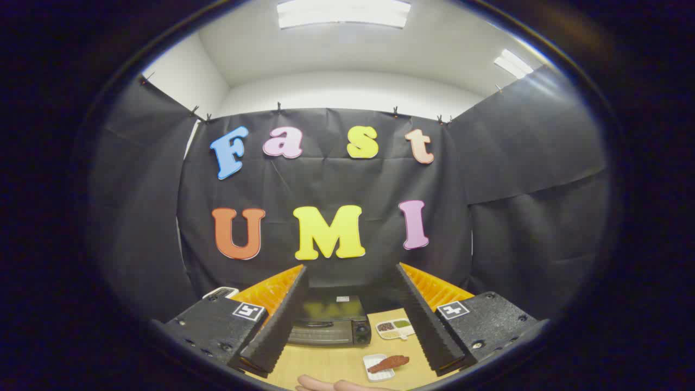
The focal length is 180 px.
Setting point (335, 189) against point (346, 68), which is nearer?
point (335, 189)

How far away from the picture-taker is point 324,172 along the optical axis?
0.95 metres

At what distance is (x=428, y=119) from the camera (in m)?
1.21

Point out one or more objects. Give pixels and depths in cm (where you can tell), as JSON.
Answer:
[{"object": "food", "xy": [389, 363]}, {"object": "wooden counter", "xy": [337, 361]}, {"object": "oven", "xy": [328, 320], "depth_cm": 42.0}, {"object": "tray", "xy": [395, 329]}]

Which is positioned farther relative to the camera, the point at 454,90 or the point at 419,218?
the point at 454,90

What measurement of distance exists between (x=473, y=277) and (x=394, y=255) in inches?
24.71

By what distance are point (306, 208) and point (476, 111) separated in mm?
1382

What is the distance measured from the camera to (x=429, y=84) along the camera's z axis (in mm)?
1704

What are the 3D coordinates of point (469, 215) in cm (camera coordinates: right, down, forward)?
(79.1, 12.8, 97.9)

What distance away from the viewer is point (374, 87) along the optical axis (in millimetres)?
1535

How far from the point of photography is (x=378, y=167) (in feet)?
3.32

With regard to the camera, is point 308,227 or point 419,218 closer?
point 308,227

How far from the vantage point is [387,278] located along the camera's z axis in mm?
826

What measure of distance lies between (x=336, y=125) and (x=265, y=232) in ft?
2.81

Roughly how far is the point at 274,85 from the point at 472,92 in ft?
9.87

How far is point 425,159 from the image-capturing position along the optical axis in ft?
3.50

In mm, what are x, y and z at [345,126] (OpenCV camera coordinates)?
(-48, -542, 1061)

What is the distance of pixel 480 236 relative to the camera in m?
0.85
